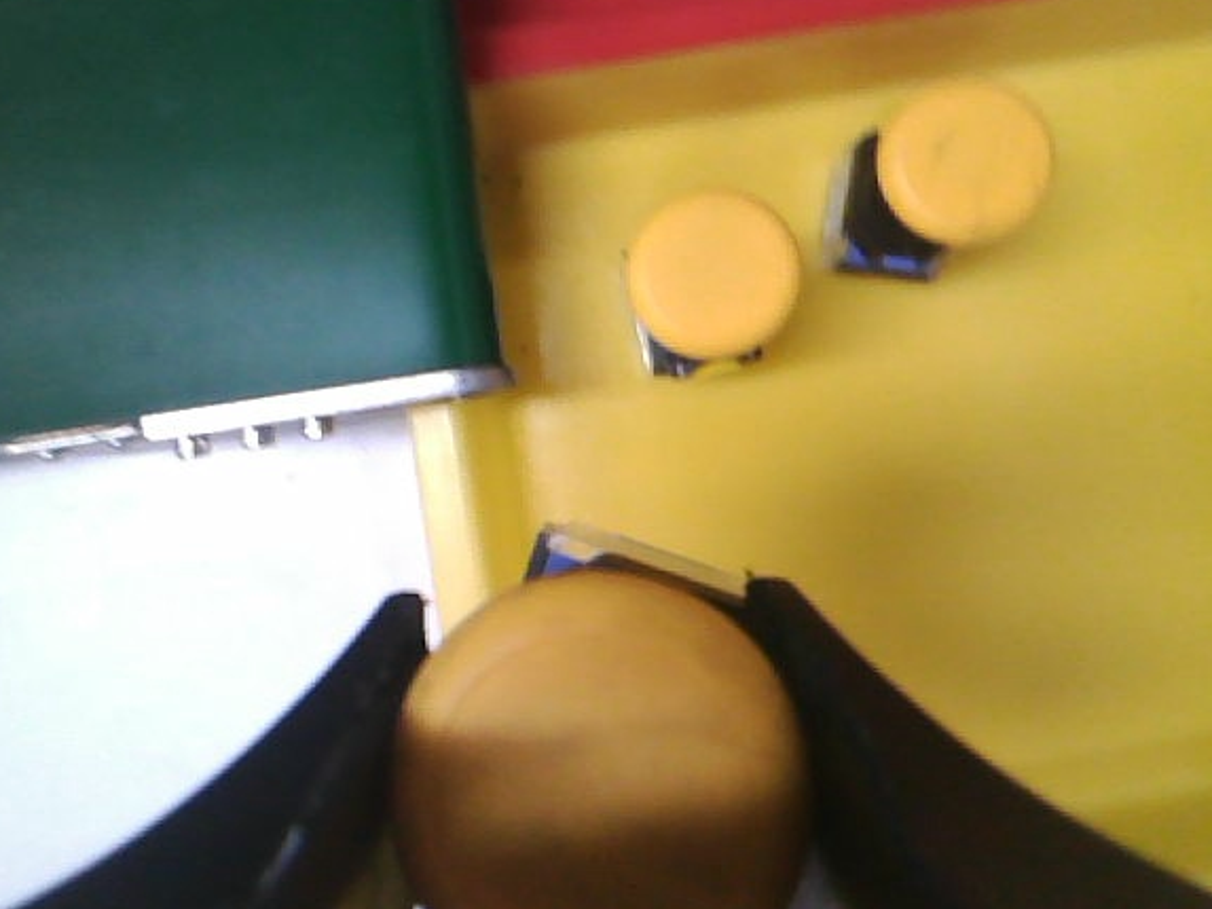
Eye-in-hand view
### Given that the yellow tray seen at column 997, row 461 won't move, must the yellow button seen at column 715, row 271 go left or right to reach it?
right

### I need to know whether the yellow button seen at column 715, row 271 is too wide for fingers that open to 15 millimetres. Is it? True or false?
true

### As seen in the frame, should the yellow tray seen at column 997, row 461 be carried up or down to reach the yellow button seen at column 715, row 271?
up

